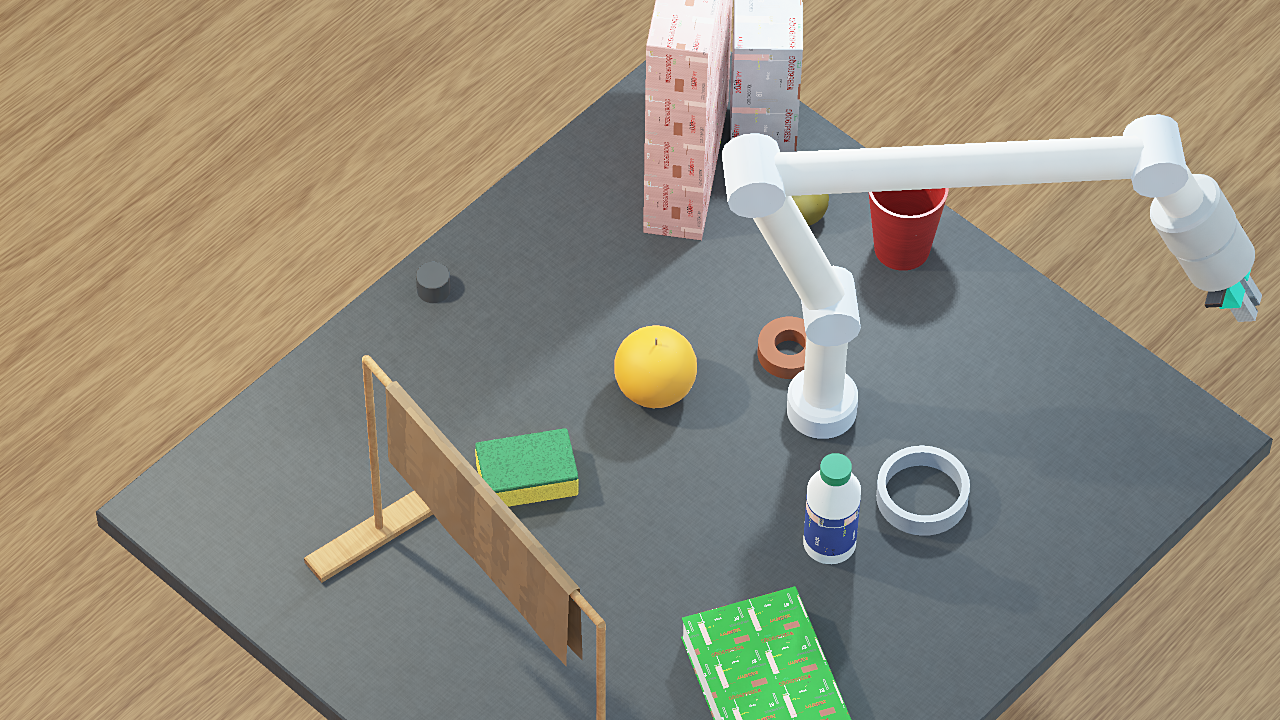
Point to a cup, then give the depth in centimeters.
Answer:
(905, 225), 422.8 centimeters

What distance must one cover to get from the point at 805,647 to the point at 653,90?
22.94 inches

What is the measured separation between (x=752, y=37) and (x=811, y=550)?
54.2 cm

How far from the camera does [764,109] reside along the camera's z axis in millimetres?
4315

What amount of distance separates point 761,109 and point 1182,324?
0.963m

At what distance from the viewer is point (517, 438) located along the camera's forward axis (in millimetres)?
4139

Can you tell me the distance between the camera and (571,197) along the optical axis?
14.305ft

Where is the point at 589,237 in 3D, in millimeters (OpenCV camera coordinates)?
(-53, -128, 4330)

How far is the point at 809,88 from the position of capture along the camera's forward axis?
5.296 m

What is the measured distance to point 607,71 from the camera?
17.420 feet

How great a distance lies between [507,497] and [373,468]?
0.166 meters

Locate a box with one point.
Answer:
(767,70)

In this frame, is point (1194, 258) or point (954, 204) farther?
point (954, 204)

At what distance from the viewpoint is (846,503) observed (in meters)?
4.019

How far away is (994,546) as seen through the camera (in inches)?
161.82

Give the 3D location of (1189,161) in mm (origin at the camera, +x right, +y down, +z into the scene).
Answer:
(692, -250, 5233)

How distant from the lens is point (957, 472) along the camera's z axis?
4136 mm

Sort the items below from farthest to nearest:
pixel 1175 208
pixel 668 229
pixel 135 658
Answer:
pixel 135 658, pixel 668 229, pixel 1175 208

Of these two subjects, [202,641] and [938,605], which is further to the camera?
[202,641]
